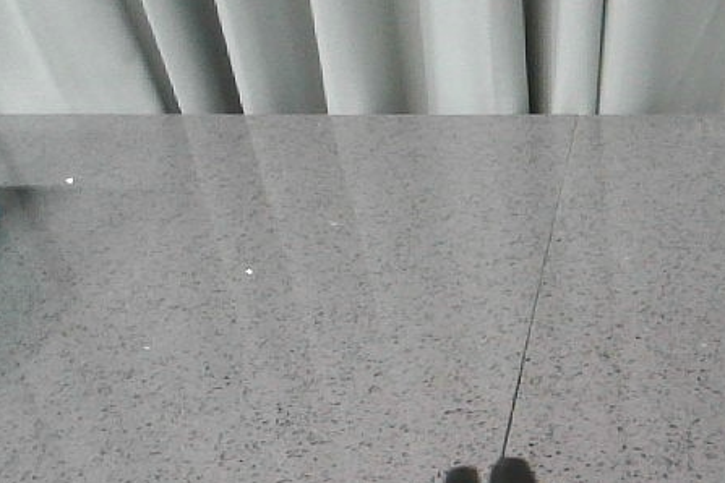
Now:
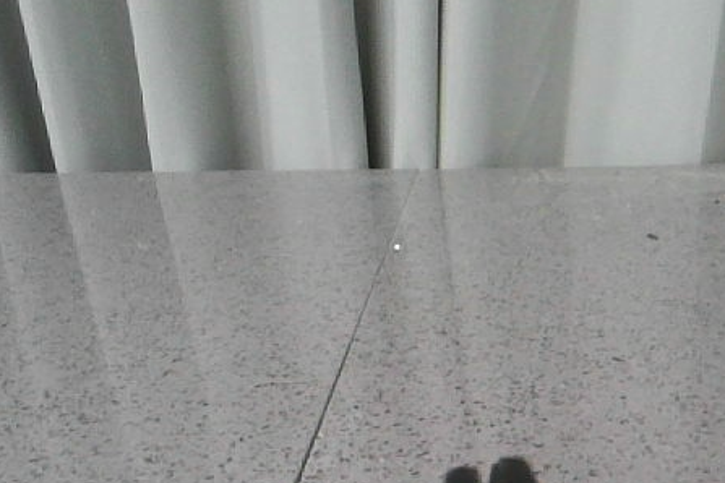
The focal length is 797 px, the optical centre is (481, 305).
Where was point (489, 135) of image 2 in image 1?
[652, 78]
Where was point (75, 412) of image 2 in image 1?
[304, 430]
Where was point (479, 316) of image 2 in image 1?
[639, 336]
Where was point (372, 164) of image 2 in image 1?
[531, 108]
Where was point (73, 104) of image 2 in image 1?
[255, 47]
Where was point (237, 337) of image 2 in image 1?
[424, 349]
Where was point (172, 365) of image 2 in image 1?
[374, 380]
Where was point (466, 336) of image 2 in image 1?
[627, 361]
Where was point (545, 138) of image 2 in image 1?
[711, 79]
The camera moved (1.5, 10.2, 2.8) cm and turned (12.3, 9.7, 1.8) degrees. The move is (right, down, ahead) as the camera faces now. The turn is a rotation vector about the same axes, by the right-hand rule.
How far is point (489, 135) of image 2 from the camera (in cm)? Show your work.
Match in image 1: (652, 78)
Lens distortion: small
With the camera's turn undone = (652, 78) rotated by (-12.3, -9.7, -1.8) degrees = (506, 255)
Parallax in y = 255 - 135 = 120 px
Pixels from centre = 255 - 305 = -50 px
Depth = (focal length * move down - pixels from centre * move ahead) / parallax = (797 * 10.2 - (-50) * 2.8) / 120 = (8129.4 - (-140)) / 120 = 8269.4 / 120 = 68.9 cm
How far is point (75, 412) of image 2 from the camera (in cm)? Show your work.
Match in image 1: (304, 430)
Lens distortion: small
With the camera's turn undone = (304, 430) rotated by (-12.3, -9.7, -1.8) degrees = (146, 636)
Parallax in y = 636 - 412 = 224 px
Pixels from centre = 636 - 305 = 331 px
Depth = (focal length * move down - pixels from centre * move ahead) / parallax = (797 * 10.2 - 331 * 2.8) / 224 = (8129.4 - 926.8) / 224 = 7202.6 / 224 = 32.2 cm
